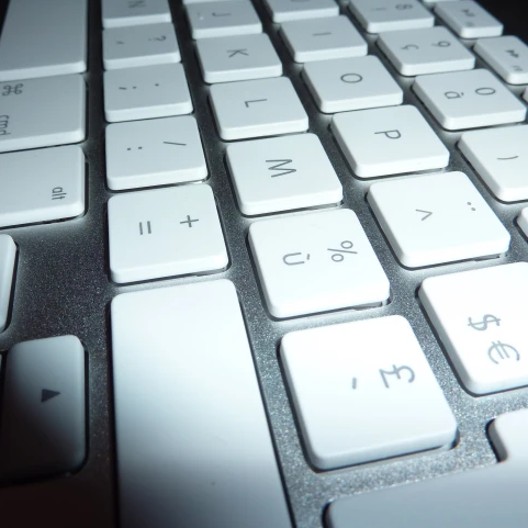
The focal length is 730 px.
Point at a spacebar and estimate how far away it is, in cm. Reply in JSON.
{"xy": [47, 8], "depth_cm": 14.6}
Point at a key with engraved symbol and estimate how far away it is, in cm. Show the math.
Pixel: (364, 393)
Edges: (281, 349), (455, 437)
Apparent size = sqrt((455 - 281)^2 + (437 - 349)^2) = 195 px
Real size ≈ 2.0 cm
Depth = focal length * real size / apparent size = 730 * 2.0 / 195 = 7.5 cm
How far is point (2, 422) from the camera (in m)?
0.072
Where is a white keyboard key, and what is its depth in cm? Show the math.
Pixel: (190, 414)
Edges: (166, 289), (214, 526)
Apparent size = sqrt((214 - 166)^2 + (526 - 289)^2) = 242 px
Real size ≈ 2.4 cm
Depth = focal length * real size / apparent size = 730 * 2.4 / 242 = 7.2 cm
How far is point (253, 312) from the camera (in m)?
0.084
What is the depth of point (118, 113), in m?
0.115
